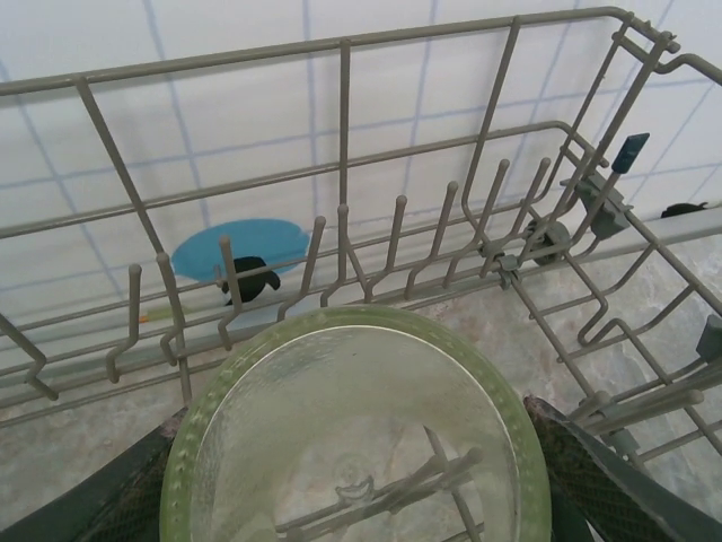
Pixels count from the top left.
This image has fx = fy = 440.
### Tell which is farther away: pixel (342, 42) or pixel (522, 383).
Pixel (522, 383), it's more distant.

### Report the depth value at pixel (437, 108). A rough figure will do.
About 10 inches from the camera.

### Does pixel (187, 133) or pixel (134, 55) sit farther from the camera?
Pixel (187, 133), I'd say.

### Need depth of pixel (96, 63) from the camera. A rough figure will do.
That's 7 inches.

